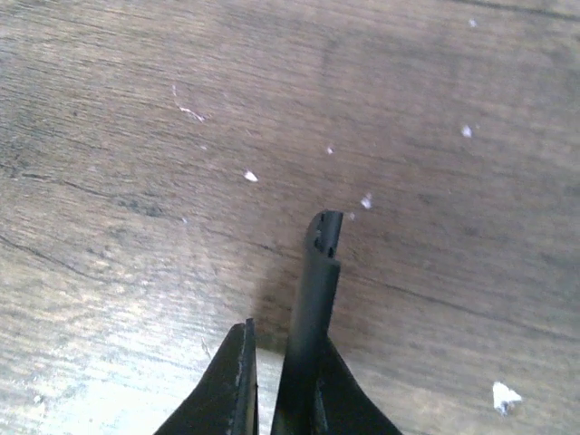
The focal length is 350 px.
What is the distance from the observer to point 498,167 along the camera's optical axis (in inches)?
3.78

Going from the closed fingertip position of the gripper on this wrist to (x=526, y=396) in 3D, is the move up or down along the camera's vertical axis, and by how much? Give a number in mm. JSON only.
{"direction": "down", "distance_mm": 17}

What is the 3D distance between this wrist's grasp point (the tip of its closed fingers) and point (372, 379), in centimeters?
2.8

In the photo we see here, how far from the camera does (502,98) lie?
0.311 ft

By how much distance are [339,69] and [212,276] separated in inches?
2.71

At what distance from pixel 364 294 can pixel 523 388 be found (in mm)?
53

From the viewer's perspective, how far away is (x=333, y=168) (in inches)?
3.90

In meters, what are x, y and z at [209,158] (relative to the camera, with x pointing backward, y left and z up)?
(-0.101, 0.022, 0.017)

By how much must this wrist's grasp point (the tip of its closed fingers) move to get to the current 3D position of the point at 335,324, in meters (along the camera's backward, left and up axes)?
(-0.007, -0.012, 0.003)

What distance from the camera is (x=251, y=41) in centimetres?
9.8

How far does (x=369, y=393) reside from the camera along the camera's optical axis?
10.4cm

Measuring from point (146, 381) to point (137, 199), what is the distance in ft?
0.18

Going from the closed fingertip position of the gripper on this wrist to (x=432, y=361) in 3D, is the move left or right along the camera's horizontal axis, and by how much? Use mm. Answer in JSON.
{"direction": "right", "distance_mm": 40}

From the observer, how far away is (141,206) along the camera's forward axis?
10.4 centimetres

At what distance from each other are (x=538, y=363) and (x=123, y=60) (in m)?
0.15

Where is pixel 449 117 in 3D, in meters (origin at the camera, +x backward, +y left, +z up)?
(-0.096, -0.044, 0.027)

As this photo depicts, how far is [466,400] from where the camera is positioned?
102 mm

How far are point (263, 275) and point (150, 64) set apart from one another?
2.70 inches

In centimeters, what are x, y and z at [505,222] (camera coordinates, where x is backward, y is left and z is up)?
(-9.7, -6.0, -0.1)

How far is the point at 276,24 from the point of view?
0.10 m

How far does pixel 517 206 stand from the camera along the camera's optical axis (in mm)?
97

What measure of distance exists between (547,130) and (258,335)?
9.9cm
